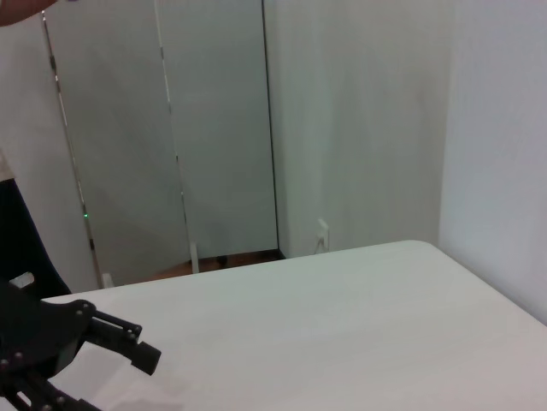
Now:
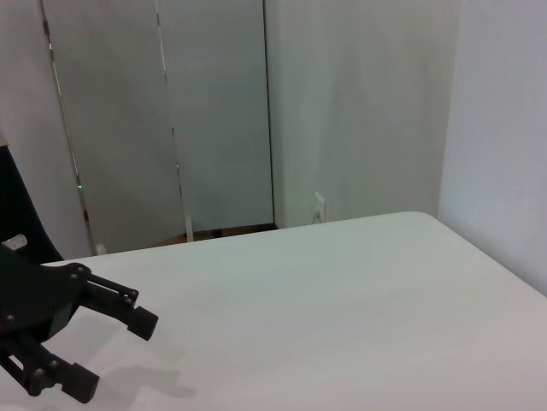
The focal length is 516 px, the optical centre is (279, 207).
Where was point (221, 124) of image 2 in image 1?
[225, 152]
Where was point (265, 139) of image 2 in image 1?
[268, 166]
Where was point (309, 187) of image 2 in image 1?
[312, 213]
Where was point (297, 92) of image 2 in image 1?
[298, 121]
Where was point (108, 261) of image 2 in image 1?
[114, 295]
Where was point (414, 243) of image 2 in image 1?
[415, 272]
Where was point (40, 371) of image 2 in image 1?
[47, 407]
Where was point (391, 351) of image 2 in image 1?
[392, 383]
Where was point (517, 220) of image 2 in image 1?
[514, 249]
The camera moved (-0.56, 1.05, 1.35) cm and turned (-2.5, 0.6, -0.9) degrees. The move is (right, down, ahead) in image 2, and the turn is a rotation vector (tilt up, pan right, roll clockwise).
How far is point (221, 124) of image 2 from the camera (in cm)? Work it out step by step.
In image 1: (225, 152)
Lens distortion: small
Corrected for the turn = (225, 152) rotated by (2.5, -0.6, 0.9) degrees = (220, 128)
Disparity in y = 128 - 124 = 4 px, too small to triangulate
Depth ≈ 176.5 cm
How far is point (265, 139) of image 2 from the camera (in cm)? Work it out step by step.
In image 1: (268, 166)
Lens distortion: small
Corrected for the turn = (268, 166) rotated by (2.5, -0.6, 0.9) degrees = (263, 143)
Disparity in y = 143 - 139 = 4 px, too small to triangulate
Depth ≈ 181.4 cm
